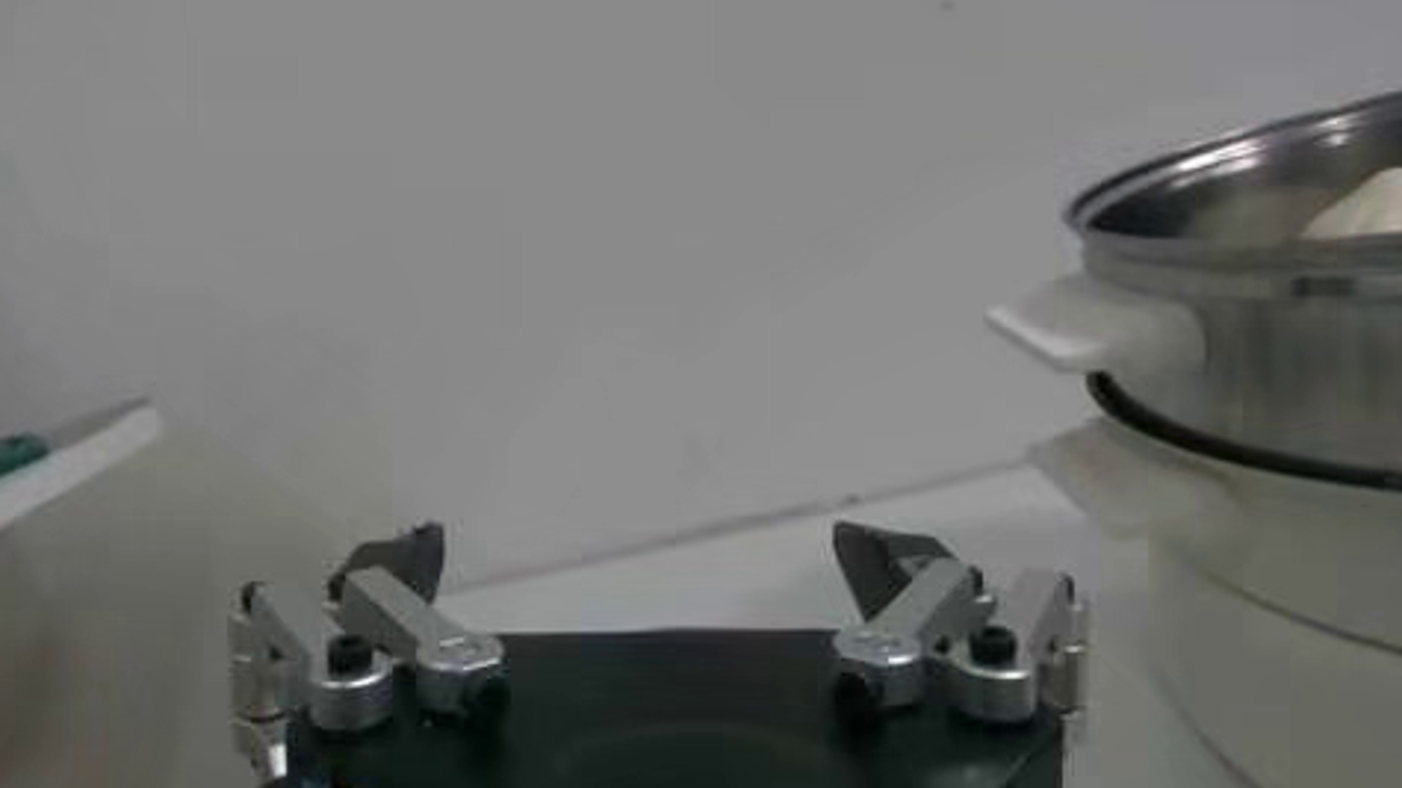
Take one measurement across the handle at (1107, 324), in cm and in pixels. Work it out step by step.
True size ≈ 7.5 cm
Edge pixels: (990, 319), (1199, 328)
Apparent size = √((1199 − 990)² + (328 − 319)²) = 209 px
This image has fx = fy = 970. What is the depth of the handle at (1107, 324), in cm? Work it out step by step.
Depth = focal length × true size / apparent size = 970 × 7.5 / 209 = 34.8 cm
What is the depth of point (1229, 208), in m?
0.455
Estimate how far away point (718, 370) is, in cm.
70.2
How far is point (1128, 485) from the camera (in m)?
0.341
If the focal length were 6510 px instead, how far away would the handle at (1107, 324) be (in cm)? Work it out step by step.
Depth = focal length × true size / apparent size = 6510 × 7.5 / 209 = 233.6 cm
